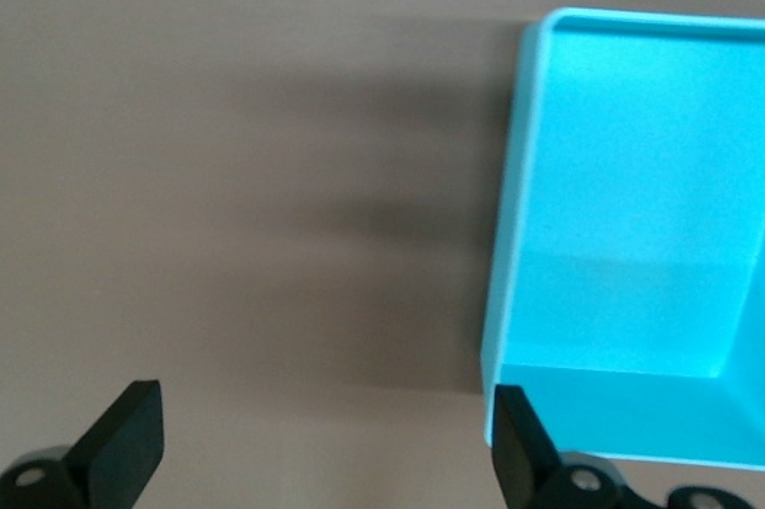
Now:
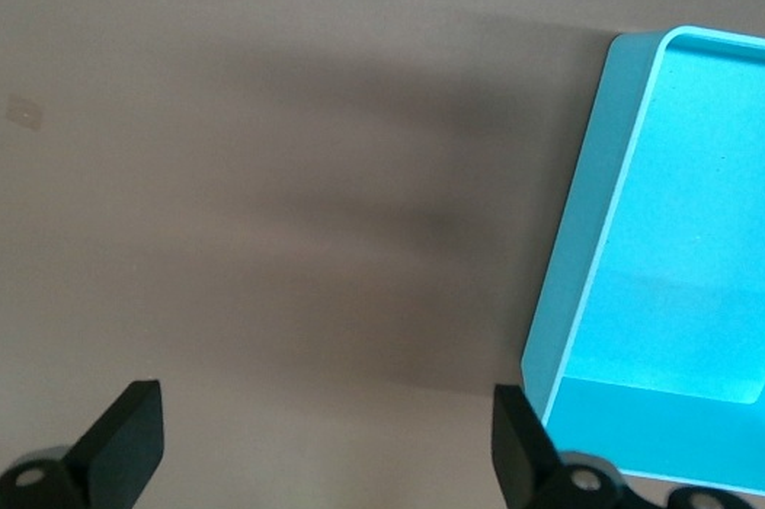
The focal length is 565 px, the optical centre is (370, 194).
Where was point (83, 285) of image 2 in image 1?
[49, 314]
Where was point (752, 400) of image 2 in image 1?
[716, 374]
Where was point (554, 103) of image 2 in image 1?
[476, 96]
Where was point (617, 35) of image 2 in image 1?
[526, 24]
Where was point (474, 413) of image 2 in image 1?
[442, 410]
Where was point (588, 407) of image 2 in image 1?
[548, 394]
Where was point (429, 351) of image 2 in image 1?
[389, 350]
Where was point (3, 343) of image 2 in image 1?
out of view
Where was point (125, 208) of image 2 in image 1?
[81, 235]
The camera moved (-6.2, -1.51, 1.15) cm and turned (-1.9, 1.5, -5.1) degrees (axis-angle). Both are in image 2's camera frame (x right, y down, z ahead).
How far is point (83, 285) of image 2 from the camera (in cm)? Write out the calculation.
In image 1: (49, 314)
Lens distortion: small
With the camera's turn undone = (49, 314) rotated by (1.9, -1.5, 5.1) degrees = (22, 266)
Parallax in x = 22 − 83 = -61 px
Pixels from centre = 22 − 370 = -348 px
Depth = (focal length × move right − pixels from centre × move ahead) / parallax = (565 × (-6.2) − (-348) × 1.15) / (-61) = (-3503 − (-400.2)) / (-61) = -3102.8 / (-61) = 50.9 cm
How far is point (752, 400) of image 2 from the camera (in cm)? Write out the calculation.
In image 1: (716, 374)
Lens distortion: small
With the camera's turn undone = (716, 374) rotated by (1.9, -1.5, 5.1) degrees = (676, 380)
Parallax in x = 676 − 752 = -76 px
Pixels from centre = 676 − 370 = 306 px
Depth = (focal length × move right − pixels from centre × move ahead) / parallax = (565 × (-6.2) − 306 × 1.15) / (-76) = (-3503 − 351.9) / (-76) = -3854.9 / (-76) = 50.7 cm
